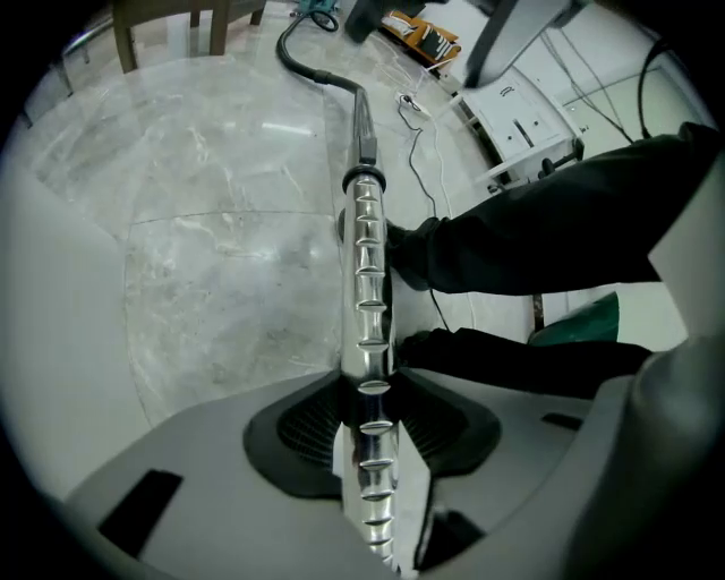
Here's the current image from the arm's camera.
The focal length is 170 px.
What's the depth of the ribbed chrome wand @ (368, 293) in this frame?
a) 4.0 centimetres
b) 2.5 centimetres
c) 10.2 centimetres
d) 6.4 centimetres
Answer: c
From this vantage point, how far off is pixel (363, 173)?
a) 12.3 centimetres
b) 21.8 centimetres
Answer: a
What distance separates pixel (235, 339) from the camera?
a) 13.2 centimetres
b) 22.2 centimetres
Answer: b
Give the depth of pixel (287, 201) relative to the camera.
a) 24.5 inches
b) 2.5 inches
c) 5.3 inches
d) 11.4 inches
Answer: d
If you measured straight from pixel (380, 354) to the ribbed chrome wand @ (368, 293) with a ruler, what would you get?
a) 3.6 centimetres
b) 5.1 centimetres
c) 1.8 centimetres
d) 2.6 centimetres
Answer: a
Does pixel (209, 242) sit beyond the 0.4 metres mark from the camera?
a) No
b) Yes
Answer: a
